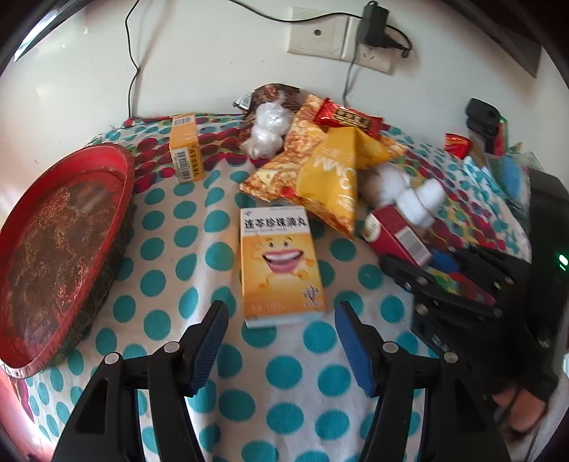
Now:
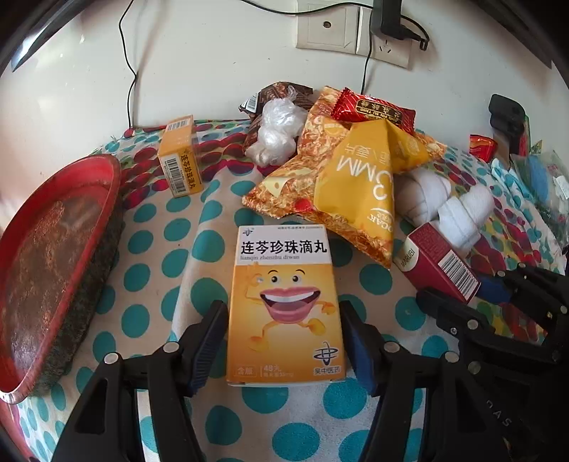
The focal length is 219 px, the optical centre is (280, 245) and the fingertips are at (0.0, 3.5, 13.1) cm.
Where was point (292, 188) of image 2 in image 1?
[280, 178]
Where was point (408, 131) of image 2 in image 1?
[374, 136]
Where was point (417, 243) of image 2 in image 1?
[380, 220]
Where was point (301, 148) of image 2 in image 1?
[288, 145]
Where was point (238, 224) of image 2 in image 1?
[239, 206]
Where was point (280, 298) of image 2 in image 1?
[276, 257]
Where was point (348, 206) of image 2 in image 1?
[322, 193]
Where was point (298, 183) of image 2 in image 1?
[284, 175]
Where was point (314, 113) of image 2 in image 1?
[299, 117]
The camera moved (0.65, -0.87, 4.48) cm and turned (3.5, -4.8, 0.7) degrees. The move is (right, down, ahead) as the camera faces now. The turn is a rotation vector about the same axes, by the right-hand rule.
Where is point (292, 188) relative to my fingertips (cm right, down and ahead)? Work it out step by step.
Match in image 1: (280, 178)
Lens distortion: small
Without the rotation = (280, 178) rotated by (-3.5, 4.8, -0.7) degrees = (298, 192)
Disparity in x = 298 - 292 = 6 px, too small to triangulate
Estimated depth ≈ 14.5 cm
Right of the camera = (x - centre x) * depth / focal length = (292 - 280) * 14.5 / 219 = 0.8 cm
Down from the camera = (y - centre y) * depth / focal length = (188 - 245) * 14.5 / 219 = -3.8 cm
Offset = (right, down, depth) - fingertips = (0.8, -3.8, 14.5) - (0.0, 3.5, 13.1) = (0.8, -7.3, 1.4) cm
Between the fingers? no
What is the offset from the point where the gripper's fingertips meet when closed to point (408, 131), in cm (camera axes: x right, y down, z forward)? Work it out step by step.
Match in image 1: (374, 136)
Lens distortion: too large to triangulate
Estimated depth ≈ 12.4 cm
Right of the camera ≈ 9.3 cm
Down from the camera ≈ -8.3 cm
Offset = (right, down, depth) - fingertips = (9.3, -8.3, 12.4) - (0.0, 3.5, 13.1) = (9.3, -11.8, -0.7) cm
Between the fingers? no
